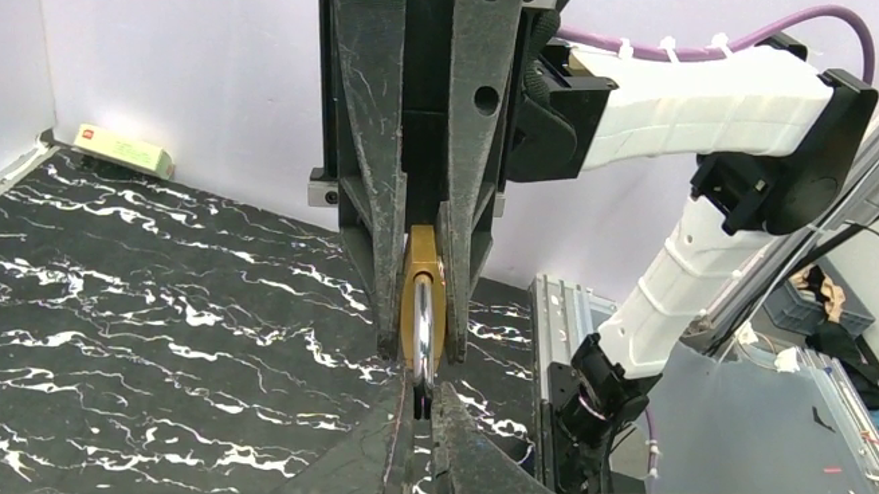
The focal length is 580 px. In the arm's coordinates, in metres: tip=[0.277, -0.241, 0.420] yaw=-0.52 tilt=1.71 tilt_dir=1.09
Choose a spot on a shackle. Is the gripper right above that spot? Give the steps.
Shackle: pixel (420, 328)
Spot straight below the gripper: below the picture
Gap right in the picture ≈ -0.003 m
Gap up in the picture ≈ 0.011 m
Picture right, in the arm's axes = (cos(yaw), sin(yaw)) = (cos(-0.52), sin(-0.52)) = (0.868, -0.497)
Picture up, in the arm's axes = (-sin(yaw), cos(yaw)) = (0.497, 0.868)
Move = gap right × picture right + gap up × picture up = -0.003 × (0.868, -0.497) + 0.011 × (0.497, 0.868) = (0.003, 0.011) m
New position = tip + move = (0.277, -0.241) + (0.003, 0.011) = (0.280, -0.230) m
Length of the move = √(0.003² + 0.011²) = 0.011 m
Lined up (within 0.02 m)? 0.011 < 0.02, so yes
